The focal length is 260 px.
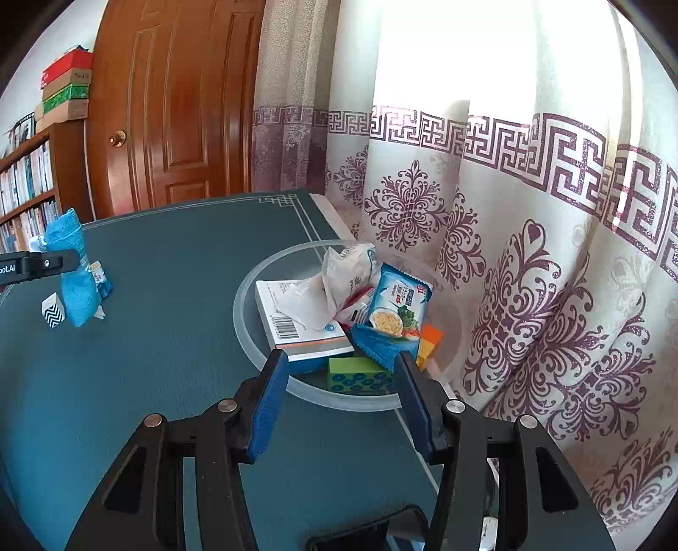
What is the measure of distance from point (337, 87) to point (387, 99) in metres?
0.218

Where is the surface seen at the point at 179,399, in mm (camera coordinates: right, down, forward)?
(-134, 93, 172)

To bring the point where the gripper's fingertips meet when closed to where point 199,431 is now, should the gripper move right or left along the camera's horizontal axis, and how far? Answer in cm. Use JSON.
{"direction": "left", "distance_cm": 4.3}

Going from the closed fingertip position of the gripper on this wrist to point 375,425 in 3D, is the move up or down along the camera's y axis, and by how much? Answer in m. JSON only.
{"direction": "down", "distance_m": 0.070}

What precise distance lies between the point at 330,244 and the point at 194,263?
0.628 ft

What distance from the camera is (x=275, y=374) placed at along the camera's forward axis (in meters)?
0.097

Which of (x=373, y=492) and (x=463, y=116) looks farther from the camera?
(x=463, y=116)

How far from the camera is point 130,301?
0.815 feet

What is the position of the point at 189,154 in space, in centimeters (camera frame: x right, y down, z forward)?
(-60.0, -52.6, 81.0)

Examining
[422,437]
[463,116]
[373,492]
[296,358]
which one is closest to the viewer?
[422,437]

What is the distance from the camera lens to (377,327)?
0.185m

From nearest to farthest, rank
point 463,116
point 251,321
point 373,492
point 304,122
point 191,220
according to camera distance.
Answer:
point 373,492 → point 251,321 → point 463,116 → point 191,220 → point 304,122

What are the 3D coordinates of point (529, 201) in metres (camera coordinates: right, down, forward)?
(0.117, -0.053, 0.123)

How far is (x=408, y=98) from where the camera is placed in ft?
0.849

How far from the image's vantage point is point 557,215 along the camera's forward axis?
0.105m

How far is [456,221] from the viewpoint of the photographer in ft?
0.820

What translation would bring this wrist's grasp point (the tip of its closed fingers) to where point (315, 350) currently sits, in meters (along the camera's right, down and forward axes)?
(-0.020, 0.013, 0.068)

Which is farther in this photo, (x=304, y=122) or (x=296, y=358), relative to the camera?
(x=304, y=122)

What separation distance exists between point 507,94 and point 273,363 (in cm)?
27.2

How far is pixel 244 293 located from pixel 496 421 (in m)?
0.223

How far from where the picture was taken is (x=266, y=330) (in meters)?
0.208

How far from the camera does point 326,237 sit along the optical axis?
408 millimetres

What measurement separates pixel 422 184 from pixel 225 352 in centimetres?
32.6

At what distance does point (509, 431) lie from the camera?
0.063m

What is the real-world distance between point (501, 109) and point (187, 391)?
14.47 inches

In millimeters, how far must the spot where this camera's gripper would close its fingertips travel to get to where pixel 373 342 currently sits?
63

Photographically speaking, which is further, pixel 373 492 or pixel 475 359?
pixel 475 359
